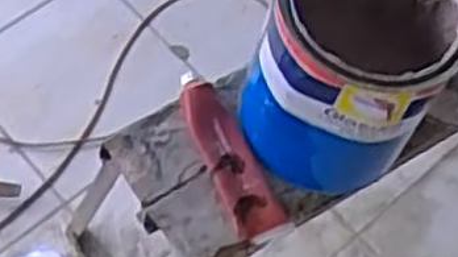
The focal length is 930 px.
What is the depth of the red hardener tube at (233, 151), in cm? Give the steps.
Edge pixels: (185, 75), (273, 236)
Real span ≈ 17.5 cm
Span in the image = √((273 − 185)² + (236 − 75)²) = 183 px
Distance from the camera = focal length × real span ÷ span in the image = 930 × 17.5 ÷ 183 = 88.9 cm
